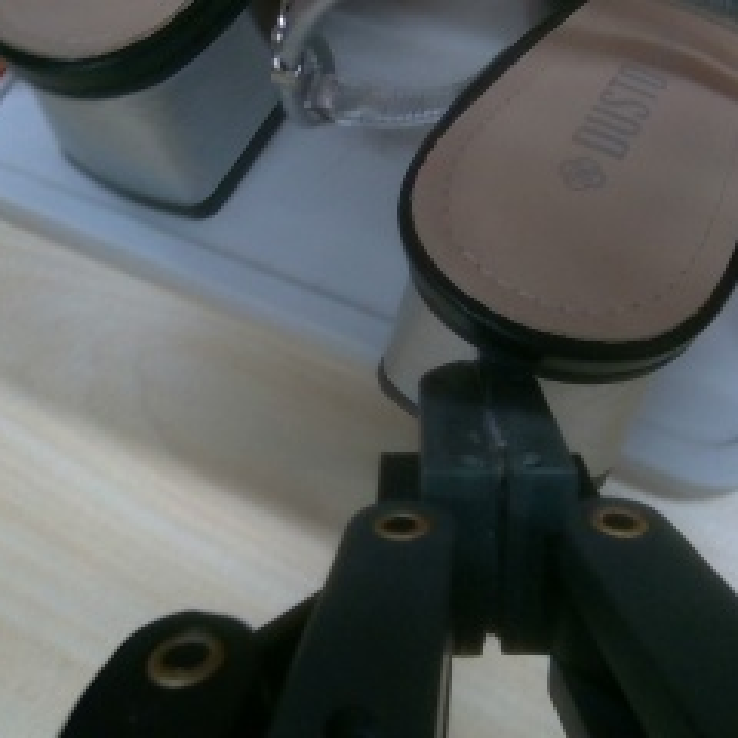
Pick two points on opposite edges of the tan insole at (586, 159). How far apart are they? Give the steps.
Actual size ≈ 4.5 cm
Edges: (475, 103), (736, 234)
Size in the image = √((736 − 475)² + (234 − 103)²) = 292 px
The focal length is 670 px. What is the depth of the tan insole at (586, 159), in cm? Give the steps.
Depth = focal length × actual size ÷ size in the image = 670 × 4.5 ÷ 292 = 10.3 cm
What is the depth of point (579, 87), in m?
0.112
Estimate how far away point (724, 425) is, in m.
0.151
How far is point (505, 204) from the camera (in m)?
0.095
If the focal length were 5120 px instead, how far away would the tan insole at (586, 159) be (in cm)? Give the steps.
Depth = focal length × actual size ÷ size in the image = 5120 × 4.5 ÷ 292 = 78.9 cm
